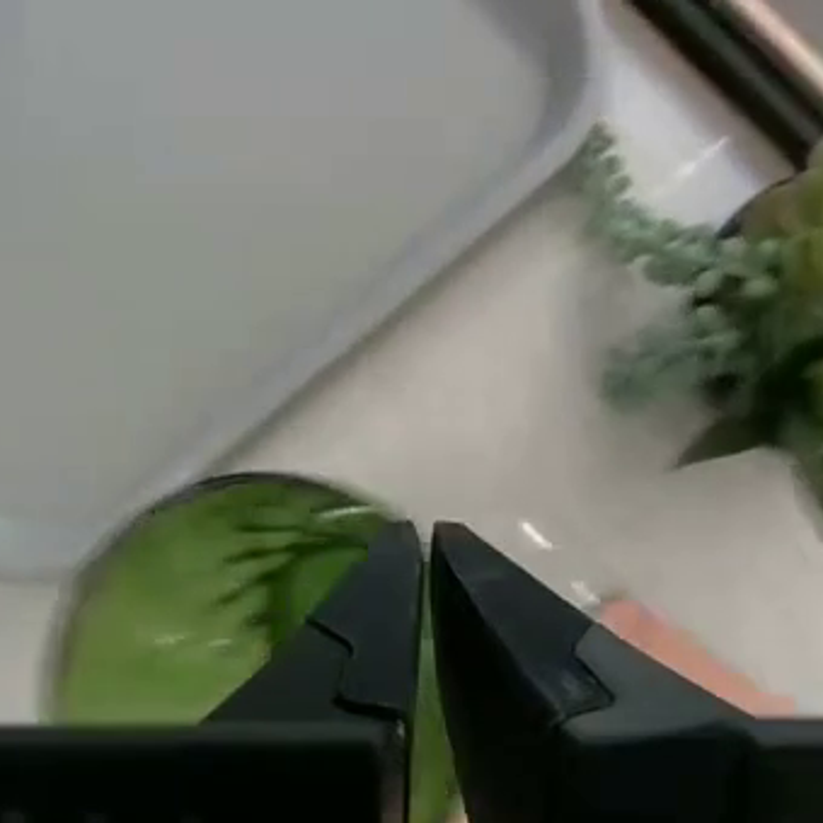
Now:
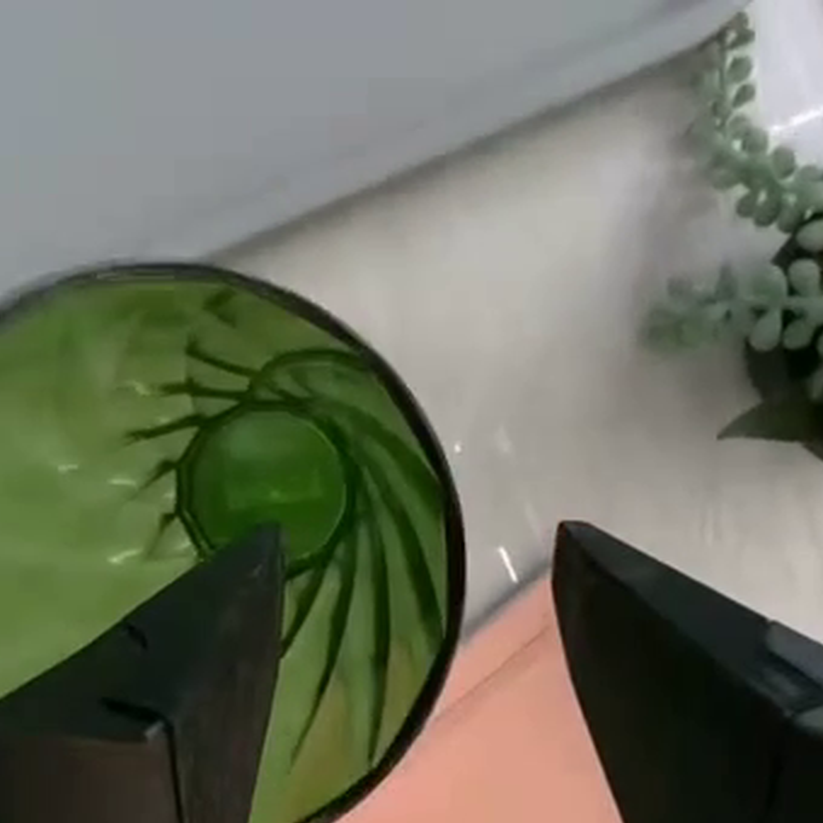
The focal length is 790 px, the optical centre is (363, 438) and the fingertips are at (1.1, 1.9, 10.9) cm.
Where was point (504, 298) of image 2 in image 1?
[487, 404]
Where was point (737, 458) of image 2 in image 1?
[735, 476]
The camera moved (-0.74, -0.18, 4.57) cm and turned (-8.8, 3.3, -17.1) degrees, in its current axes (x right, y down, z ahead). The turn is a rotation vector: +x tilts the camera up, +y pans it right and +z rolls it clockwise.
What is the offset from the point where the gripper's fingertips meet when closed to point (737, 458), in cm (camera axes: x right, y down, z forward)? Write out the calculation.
Match in image 1: (735, 476)
Lens distortion: small
Without the rotation = (735, 476) rotated by (8.8, -3.3, 17.1) degrees = (671, 455)
Shift in x = 671 - 737 = -66 px
Pixels from centre = 671 - 363 = 308 px
Depth = (focal length * move right - pixels from centre * move ahead) / shift = (790 * (-0.74) - 308 * 4.57) / (-66) = (-584.6 - 1407.56) / (-66) = -1992.16 / (-66) = 30.2 cm
Right of the camera ~ 14.5 cm
Down from the camera ~ 0.8 cm
From the fingertips = (right, down, depth) - fingertips = (14.5, 0.8, 30.2) - (1.1, 1.9, 10.9) = (13.4, -1.1, 19.3) cm
Is that point where the fingertips would close? no
